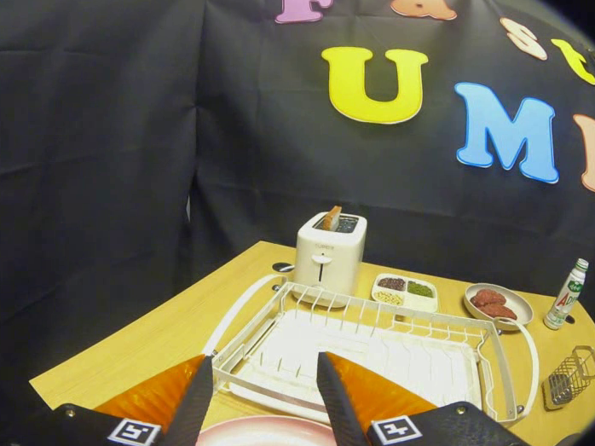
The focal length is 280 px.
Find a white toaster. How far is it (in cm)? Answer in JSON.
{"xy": [330, 248], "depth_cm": 49.9}
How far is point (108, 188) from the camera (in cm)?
69.9
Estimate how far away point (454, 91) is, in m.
0.56
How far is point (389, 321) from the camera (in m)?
0.50
